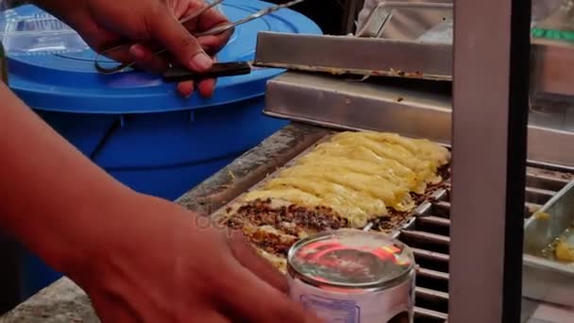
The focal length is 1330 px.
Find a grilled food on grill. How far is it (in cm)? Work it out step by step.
Pixel: (338, 189)
Edges: (232, 227), (447, 151)
Span in the image = √((447 − 232)² + (227 − 151)²) = 228 px
Actual span ≈ 18.7 cm
Depth = focal length × actual span ÷ span in the image = 1330 × 18.7 ÷ 228 = 109.1 cm
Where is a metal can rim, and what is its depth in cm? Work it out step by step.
Pixel: (349, 285)
Edges: (287, 261), (413, 271)
Span in the image = √((413 − 287)² + (271 − 261)²) = 126 px
Actual span ≈ 7.6 cm
Depth = focal length × actual span ÷ span in the image = 1330 × 7.6 ÷ 126 = 80.2 cm
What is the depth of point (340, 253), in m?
0.823
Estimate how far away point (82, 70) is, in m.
1.275
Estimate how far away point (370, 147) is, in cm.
114.9
